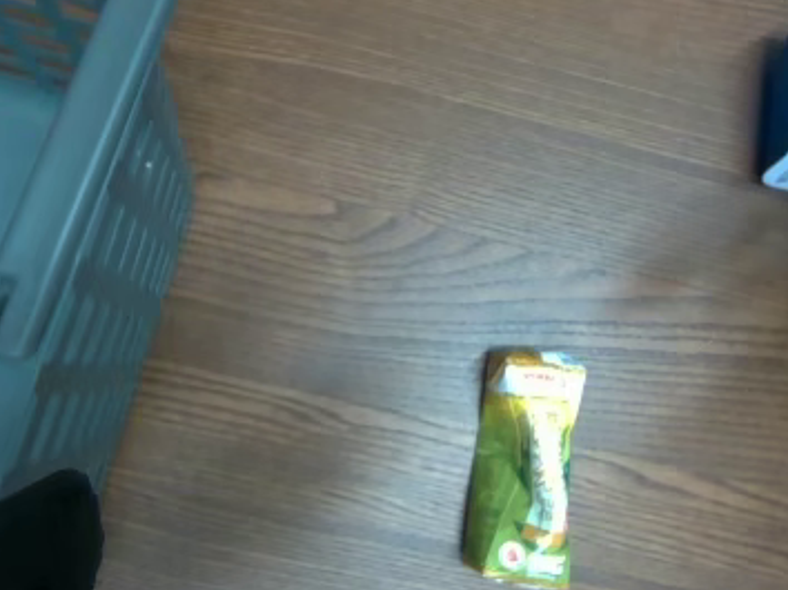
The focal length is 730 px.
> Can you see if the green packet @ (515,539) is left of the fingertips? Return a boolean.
false
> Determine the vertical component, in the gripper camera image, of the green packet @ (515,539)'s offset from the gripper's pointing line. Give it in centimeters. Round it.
down 26 centimeters
